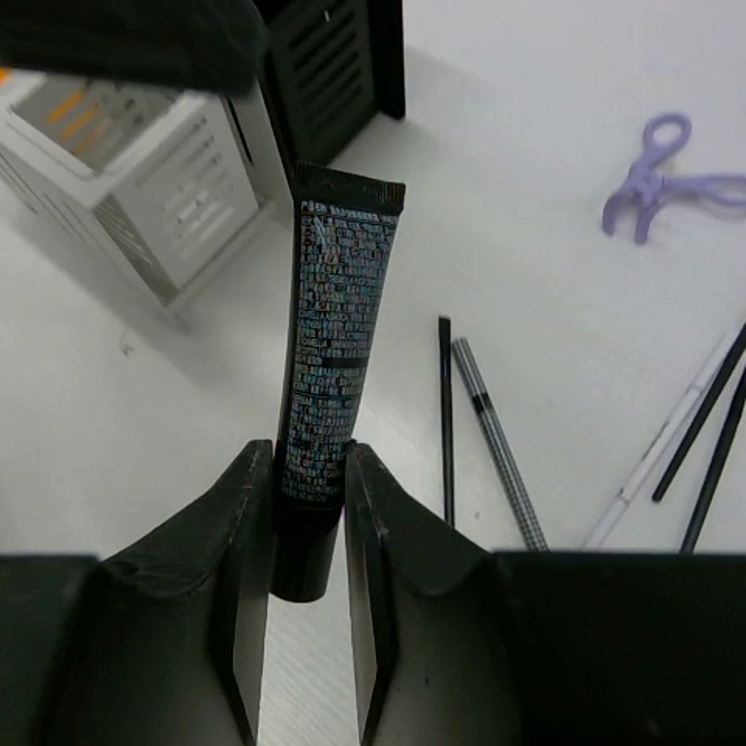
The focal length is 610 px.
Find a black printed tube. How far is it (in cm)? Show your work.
Position in the image: (347, 213)
Opposite edges: (275, 556), (351, 175)
Size in the image = sqrt((351 - 275)^2 + (556 - 175)^2) = 389 px
Physical size: about 8.7 cm
Depth = focal length * physical size / size in the image = 610 * 8.7 / 389 = 13.6 cm
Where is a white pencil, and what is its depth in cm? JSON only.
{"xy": [684, 407], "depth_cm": 31.2}
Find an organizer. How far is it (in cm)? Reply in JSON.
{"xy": [135, 170], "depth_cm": 27.4}
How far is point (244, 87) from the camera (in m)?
0.097
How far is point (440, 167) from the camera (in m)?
0.399
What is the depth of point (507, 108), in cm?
40.8
